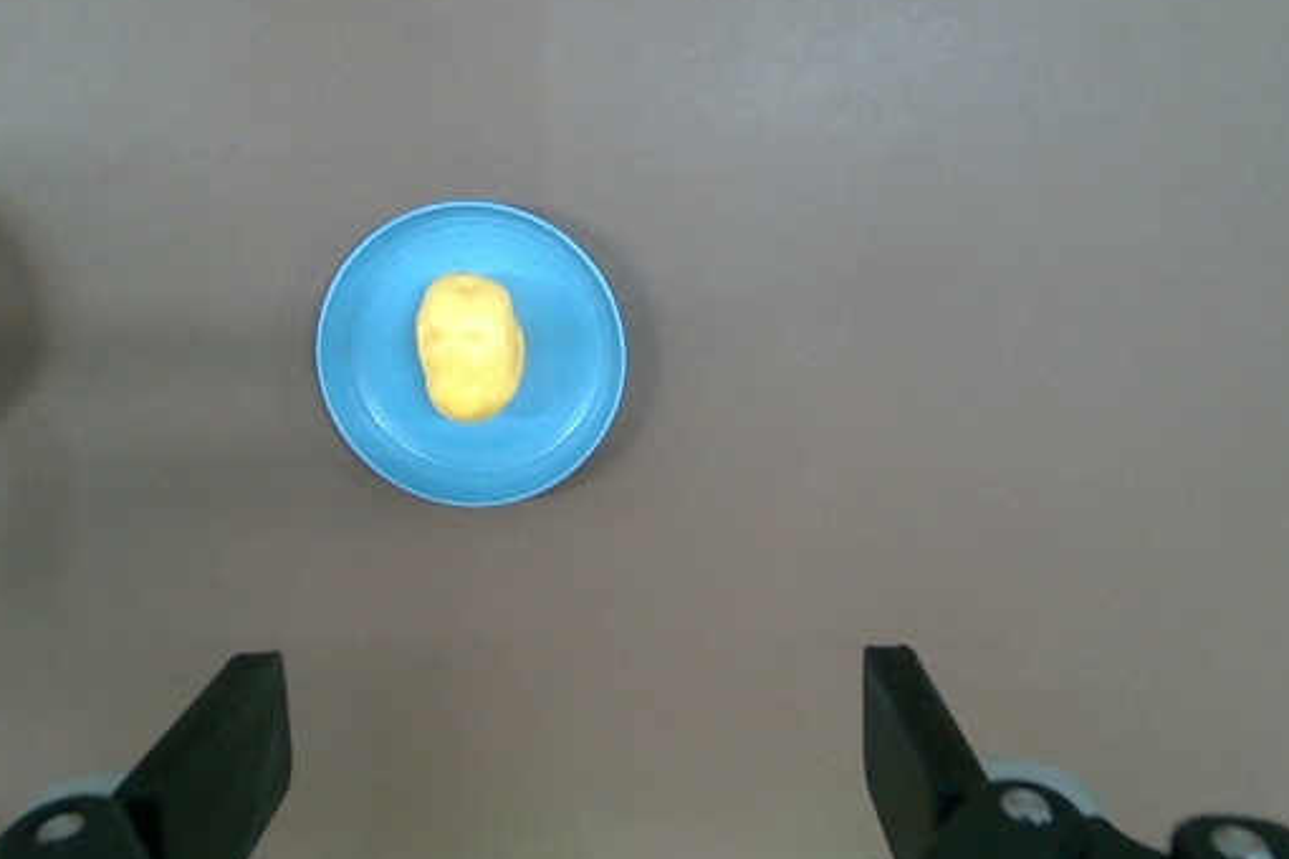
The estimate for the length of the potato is 0.089 m.
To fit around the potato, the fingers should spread 0.063 m.
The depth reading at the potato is 0.580 m.
